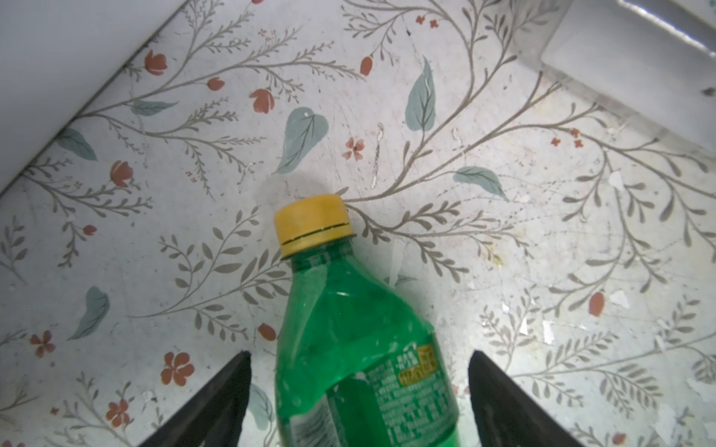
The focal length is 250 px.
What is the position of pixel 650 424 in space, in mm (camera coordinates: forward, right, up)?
(118, 138, -89)

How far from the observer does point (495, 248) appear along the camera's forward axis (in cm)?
12.0

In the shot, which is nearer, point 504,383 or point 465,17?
point 504,383

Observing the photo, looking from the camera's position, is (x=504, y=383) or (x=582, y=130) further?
(x=582, y=130)

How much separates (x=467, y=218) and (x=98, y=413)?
0.662 feet

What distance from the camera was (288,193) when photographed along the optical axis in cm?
12.2

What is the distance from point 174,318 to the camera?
0.123 metres

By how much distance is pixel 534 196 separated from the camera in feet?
0.392

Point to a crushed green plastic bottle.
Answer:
[349,348]

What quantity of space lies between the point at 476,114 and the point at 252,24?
11.5 centimetres

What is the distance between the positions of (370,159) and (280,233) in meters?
0.053

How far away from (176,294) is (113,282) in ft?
0.105

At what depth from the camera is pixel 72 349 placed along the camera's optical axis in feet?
0.407

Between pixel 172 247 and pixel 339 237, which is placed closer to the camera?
pixel 339 237

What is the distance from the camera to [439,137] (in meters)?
0.120

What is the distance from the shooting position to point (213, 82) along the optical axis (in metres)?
0.122

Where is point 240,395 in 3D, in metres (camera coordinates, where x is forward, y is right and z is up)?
(0.088, -0.041, -0.056)

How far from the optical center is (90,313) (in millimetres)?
124
